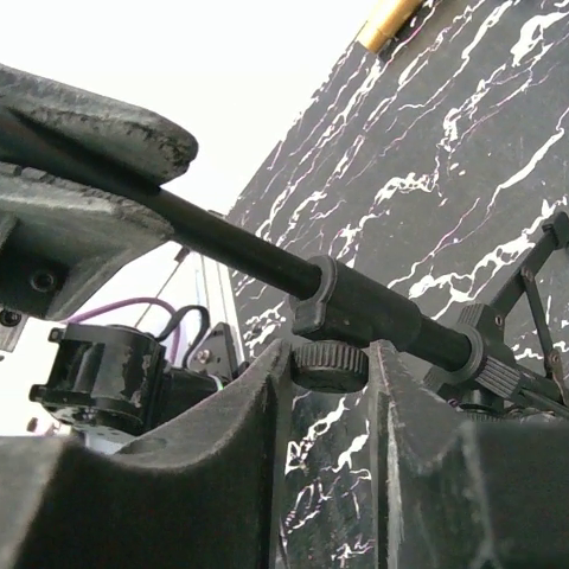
Suppose the picture is drawn on a screen starting at its top row. Which shows up first, the gold microphone or the knurled knob?
the gold microphone
Would tapping the gold microphone from the right move it closer to the middle of the image?
yes
Does a rightward nudge carry the gold microphone away from the centre or toward the centre of the image?
away from the centre
